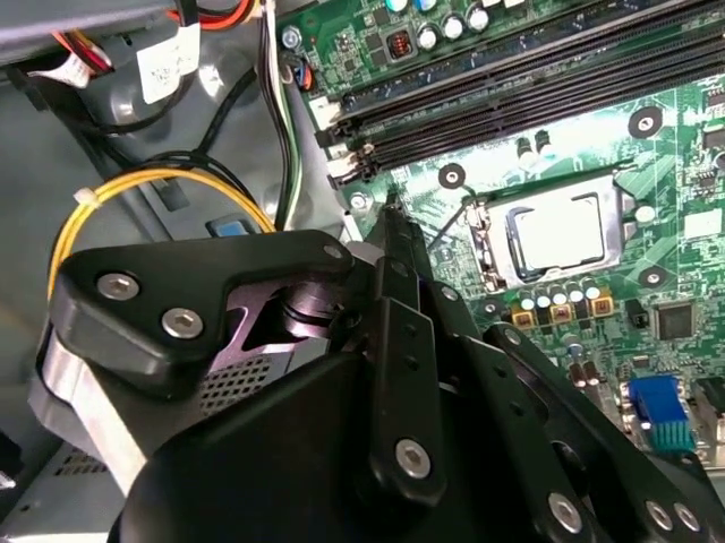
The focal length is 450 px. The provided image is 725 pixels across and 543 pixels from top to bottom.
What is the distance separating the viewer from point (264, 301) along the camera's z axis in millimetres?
101

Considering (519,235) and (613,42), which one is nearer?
(613,42)

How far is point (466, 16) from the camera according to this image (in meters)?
0.148

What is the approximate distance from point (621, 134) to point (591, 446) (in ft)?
0.414

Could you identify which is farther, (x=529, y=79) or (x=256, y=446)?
(x=529, y=79)

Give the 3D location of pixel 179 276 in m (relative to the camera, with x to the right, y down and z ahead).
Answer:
(-0.033, 0.001, 0.082)

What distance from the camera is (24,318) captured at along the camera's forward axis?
0.543 ft

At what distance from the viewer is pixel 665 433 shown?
21.7 cm

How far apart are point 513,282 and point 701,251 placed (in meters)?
0.078

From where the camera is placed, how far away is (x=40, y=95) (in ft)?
0.430

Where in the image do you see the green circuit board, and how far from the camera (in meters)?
(680,136), 0.166 meters

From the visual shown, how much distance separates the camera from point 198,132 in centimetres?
20.5

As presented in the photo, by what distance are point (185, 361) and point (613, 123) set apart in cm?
17.1

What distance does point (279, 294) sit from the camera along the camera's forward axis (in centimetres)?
11.1

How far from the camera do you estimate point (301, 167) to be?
195 mm

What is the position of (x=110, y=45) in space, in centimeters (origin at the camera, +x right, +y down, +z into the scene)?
(-10.3, -9.2, 18.1)

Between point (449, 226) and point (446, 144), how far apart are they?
40 mm

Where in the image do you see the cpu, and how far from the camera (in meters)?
(555, 233), 0.190 meters

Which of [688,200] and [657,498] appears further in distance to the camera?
[688,200]
